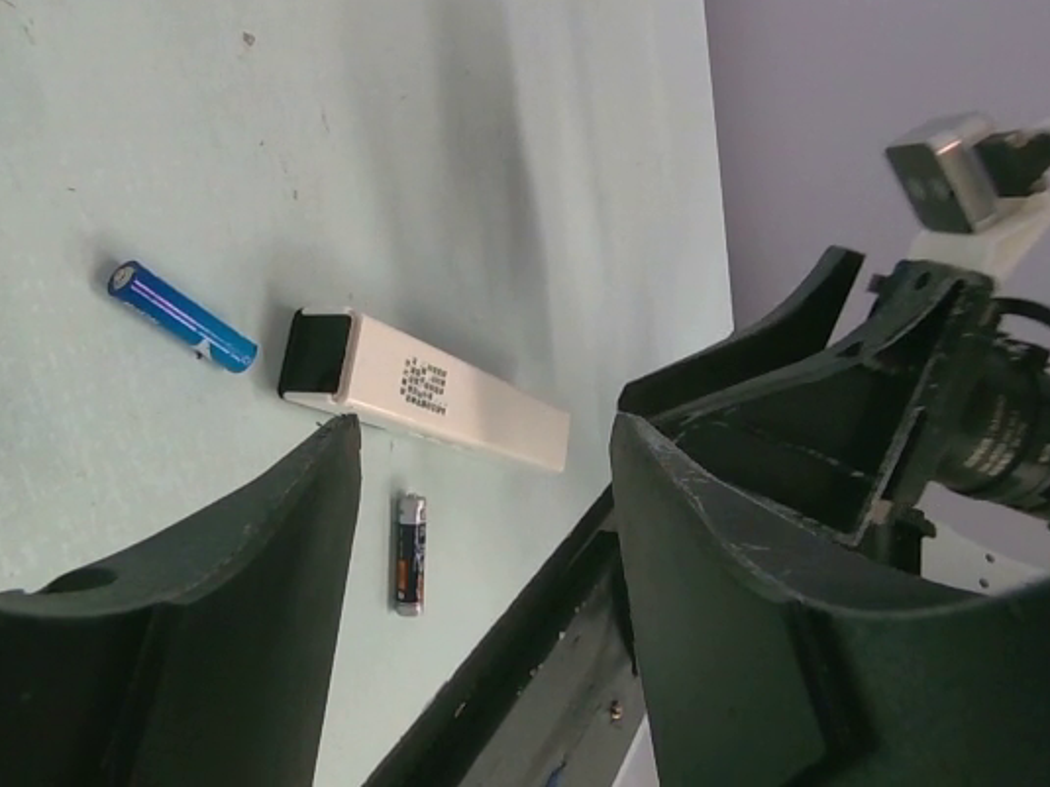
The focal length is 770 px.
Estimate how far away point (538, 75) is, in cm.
38.5
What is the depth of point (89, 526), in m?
0.183
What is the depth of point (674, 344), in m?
0.559
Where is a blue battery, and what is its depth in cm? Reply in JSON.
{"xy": [218, 344], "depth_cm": 20.7}
